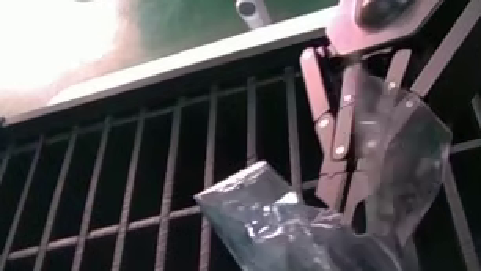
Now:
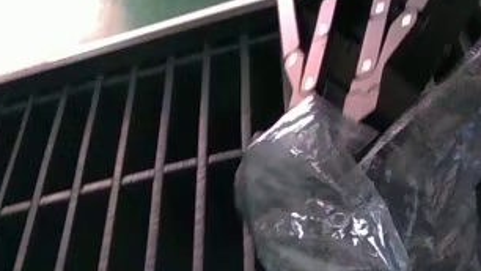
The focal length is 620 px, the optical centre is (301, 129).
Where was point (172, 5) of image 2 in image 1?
[185, 27]
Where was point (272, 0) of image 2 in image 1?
[280, 45]
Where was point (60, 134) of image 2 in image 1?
[69, 177]
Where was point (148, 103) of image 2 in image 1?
[155, 145]
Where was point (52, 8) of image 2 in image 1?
[69, 30]
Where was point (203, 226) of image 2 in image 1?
out of view
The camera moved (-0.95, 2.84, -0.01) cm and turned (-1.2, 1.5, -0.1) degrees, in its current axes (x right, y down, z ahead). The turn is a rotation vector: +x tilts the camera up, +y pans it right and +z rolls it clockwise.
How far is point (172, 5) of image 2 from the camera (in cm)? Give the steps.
In image 1: (185, 27)
Lens distortion: small
Without the rotation = (185, 27) rotated by (1.2, -1.5, 0.1) degrees = (168, 13)
Parallax in y = 13 - 5 = 8 px, too small to triangulate
Depth by eye: about 239.0 cm
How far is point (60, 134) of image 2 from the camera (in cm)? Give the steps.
In image 1: (69, 177)
Lens distortion: small
Without the rotation = (69, 177) rotated by (1.2, -1.5, 0.1) degrees = (51, 164)
Parallax in y = 164 - 134 = 30 px
Pixels from centre = 164 - 129 = 35 px
Depth = (focal length * move down - pixels from centre * move ahead) / parallax = (620 * 2.84 - 35 * (-0.01)) / 30 = (1760.8 - (-0.35)) / 30 = 1761.15 / 30 = 58.7 cm
